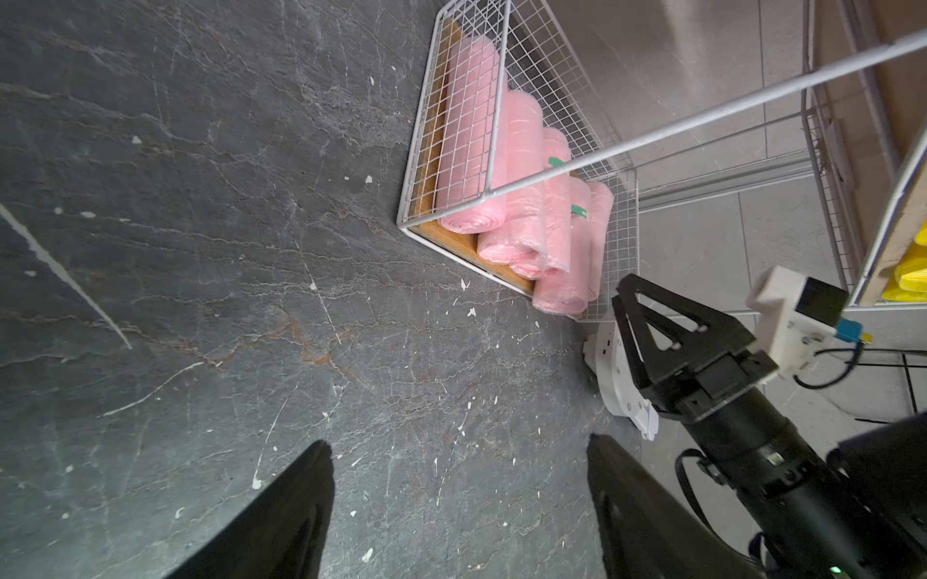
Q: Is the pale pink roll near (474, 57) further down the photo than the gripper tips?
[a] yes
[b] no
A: [b]
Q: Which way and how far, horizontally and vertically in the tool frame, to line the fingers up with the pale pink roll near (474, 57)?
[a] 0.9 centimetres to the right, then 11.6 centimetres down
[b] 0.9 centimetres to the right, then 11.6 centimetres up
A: [b]
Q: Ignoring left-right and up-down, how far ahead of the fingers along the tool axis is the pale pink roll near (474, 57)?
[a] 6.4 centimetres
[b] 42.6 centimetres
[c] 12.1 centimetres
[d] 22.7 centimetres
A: [d]
